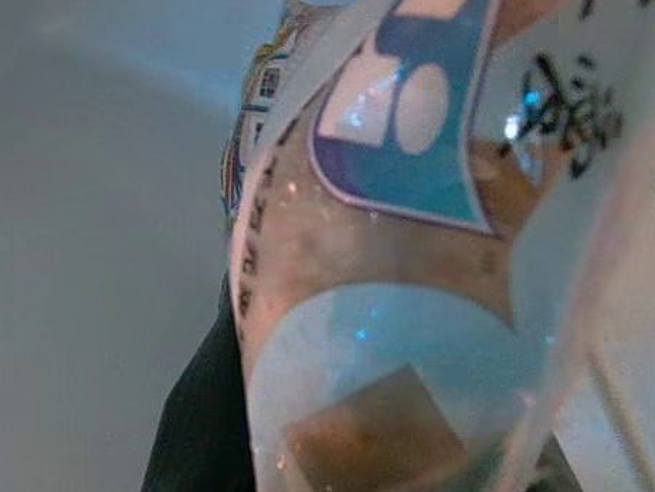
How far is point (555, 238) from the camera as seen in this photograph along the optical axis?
0.237 feet

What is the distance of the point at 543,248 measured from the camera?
7.1cm

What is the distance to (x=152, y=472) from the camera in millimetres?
64

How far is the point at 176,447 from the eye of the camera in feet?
0.209

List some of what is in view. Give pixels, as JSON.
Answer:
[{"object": "packet", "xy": [430, 243]}]
